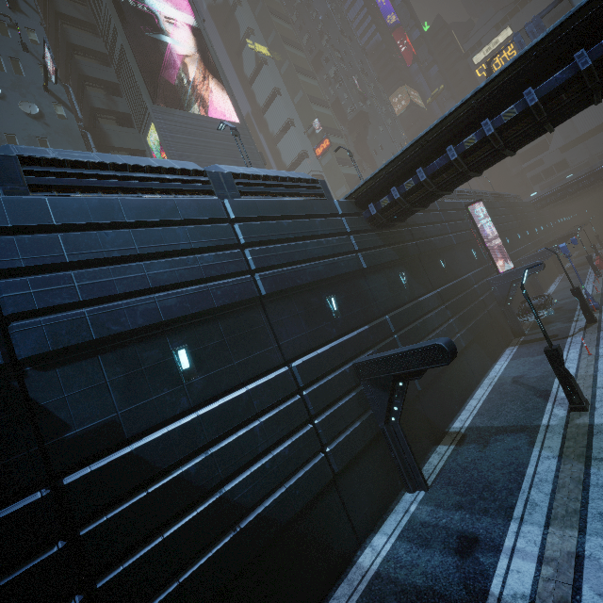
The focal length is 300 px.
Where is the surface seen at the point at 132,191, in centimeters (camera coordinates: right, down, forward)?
(-507, -329, 905)

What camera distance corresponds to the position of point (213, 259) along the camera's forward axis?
9.11 meters

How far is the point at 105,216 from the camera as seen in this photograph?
25.0ft

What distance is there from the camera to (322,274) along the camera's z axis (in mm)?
11938

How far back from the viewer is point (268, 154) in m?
54.5

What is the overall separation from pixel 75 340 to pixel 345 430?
8.17 meters

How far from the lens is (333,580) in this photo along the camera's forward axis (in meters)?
8.30

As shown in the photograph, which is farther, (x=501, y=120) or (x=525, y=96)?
(x=501, y=120)

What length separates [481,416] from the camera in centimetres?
1380

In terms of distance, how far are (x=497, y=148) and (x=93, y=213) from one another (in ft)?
44.1

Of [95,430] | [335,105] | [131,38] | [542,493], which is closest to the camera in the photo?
[95,430]

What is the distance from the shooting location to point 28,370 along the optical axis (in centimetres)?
595

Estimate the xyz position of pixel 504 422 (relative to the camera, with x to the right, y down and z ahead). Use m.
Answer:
(8.49, 5.06, 12.61)

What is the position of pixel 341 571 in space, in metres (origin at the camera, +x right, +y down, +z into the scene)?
(1.13, 7.65, 8.54)

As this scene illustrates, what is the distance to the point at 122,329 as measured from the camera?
701 cm

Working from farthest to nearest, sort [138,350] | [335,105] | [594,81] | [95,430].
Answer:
[335,105], [594,81], [138,350], [95,430]

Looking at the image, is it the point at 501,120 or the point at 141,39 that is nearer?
the point at 501,120

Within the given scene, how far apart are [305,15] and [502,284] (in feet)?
246

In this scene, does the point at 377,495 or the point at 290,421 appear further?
the point at 377,495

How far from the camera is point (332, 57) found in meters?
60.6

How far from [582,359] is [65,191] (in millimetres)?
22376

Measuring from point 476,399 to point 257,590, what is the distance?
44.3 ft

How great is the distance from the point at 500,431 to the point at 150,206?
49.2 ft
